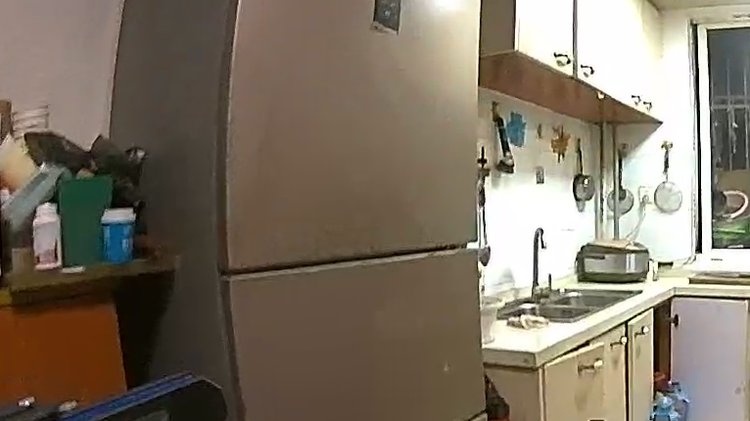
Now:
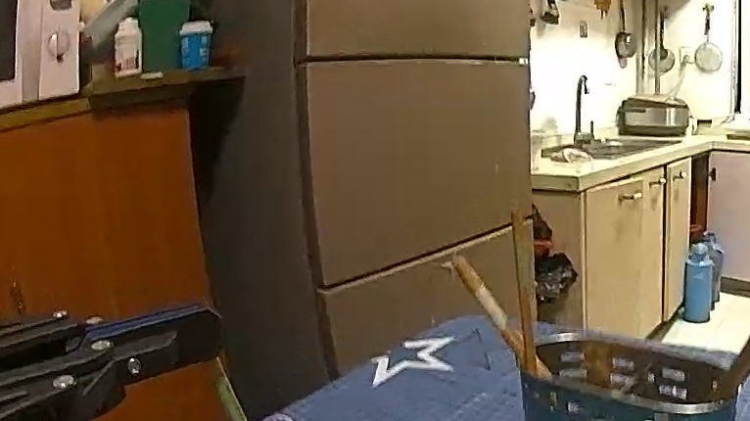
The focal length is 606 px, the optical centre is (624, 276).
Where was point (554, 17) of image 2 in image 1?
[509, 165]
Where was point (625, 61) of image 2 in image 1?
[583, 204]
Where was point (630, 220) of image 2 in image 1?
[590, 389]
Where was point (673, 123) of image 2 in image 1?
[633, 270]
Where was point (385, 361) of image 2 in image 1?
out of view
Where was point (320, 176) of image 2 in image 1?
[252, 400]
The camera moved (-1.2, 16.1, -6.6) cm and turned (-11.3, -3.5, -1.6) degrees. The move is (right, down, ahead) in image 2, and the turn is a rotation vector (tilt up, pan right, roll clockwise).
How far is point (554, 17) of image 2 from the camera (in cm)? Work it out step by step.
Same point in image 1: (509, 165)
Lens distortion: too large to triangulate
Depth by eye: about 247.5 cm
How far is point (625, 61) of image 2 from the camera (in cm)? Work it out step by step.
Same point in image 1: (583, 204)
Lens distortion: too large to triangulate
Depth by eye: about 318.5 cm
